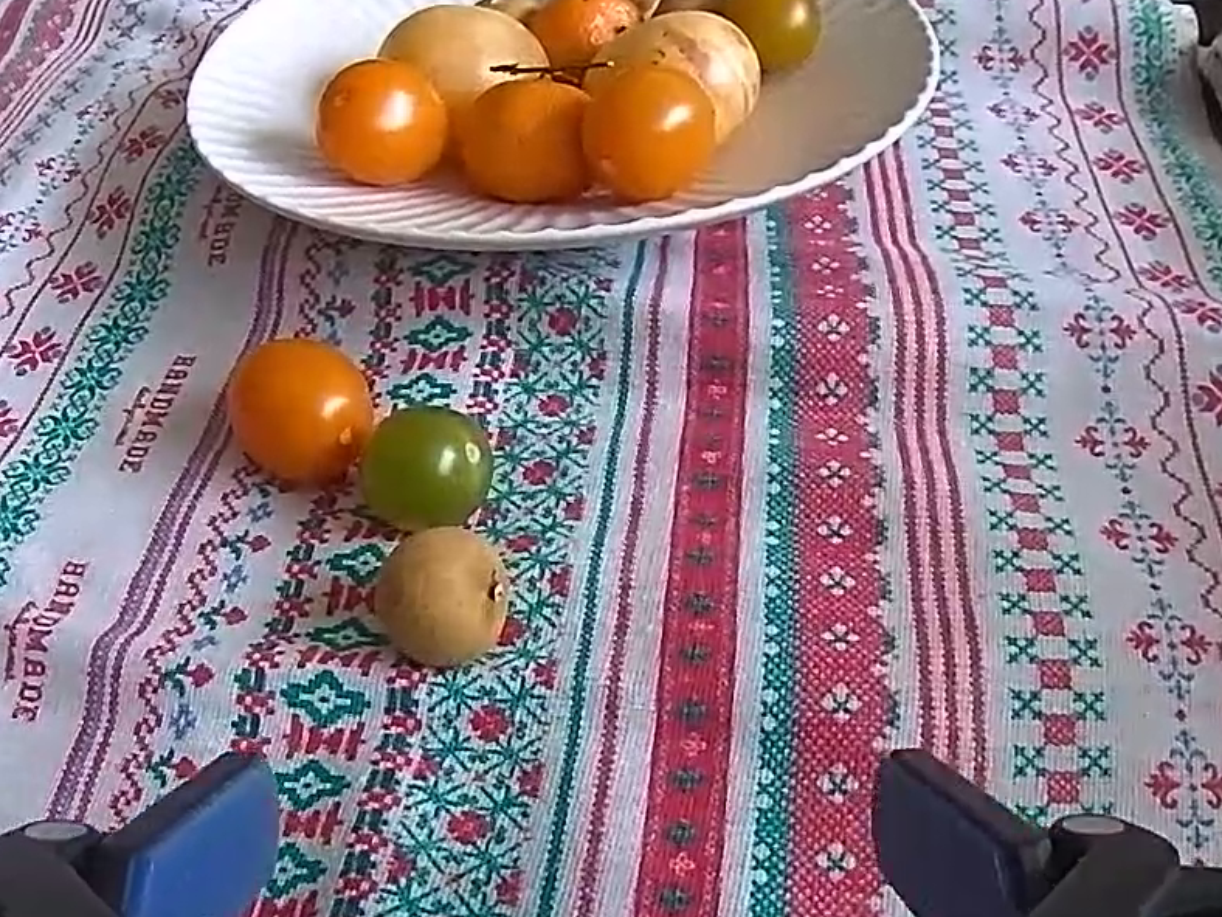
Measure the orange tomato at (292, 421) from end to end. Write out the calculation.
Real size ≈ 3.0 cm
Edges: (267, 469), (333, 347)
Apparent size = √((333 − 267)² + (469 − 347)²) = 139 px
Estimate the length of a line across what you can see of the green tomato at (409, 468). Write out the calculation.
Real size ≈ 2.7 cm
Edges: (360, 468), (492, 468)
Apparent size = 492 − 360 = 132 px
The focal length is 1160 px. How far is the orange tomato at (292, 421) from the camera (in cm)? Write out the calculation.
Depth = focal length × real size / apparent size = 1160 × 3.0 / 139 = 25.0 cm
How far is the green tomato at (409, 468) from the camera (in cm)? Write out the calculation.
Depth = focal length × real size / apparent size = 1160 × 2.7 / 132 = 23.7 cm
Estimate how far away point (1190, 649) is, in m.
0.20
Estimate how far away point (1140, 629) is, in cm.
20.5
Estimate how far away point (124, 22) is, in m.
0.41
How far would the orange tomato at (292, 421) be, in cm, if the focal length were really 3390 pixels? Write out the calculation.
Depth = focal length × real size / apparent size = 3390 × 3.0 / 139 = 73.2 cm
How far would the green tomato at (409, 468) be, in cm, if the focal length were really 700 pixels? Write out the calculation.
Depth = focal length × real size / apparent size = 700 × 2.7 / 132 = 14.3 cm
